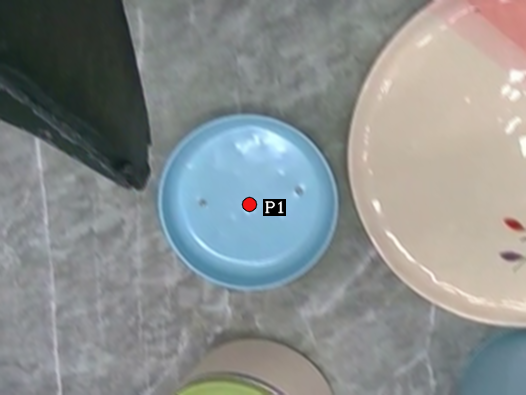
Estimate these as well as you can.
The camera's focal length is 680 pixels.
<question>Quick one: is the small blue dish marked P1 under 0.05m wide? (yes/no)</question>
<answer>No</answer>
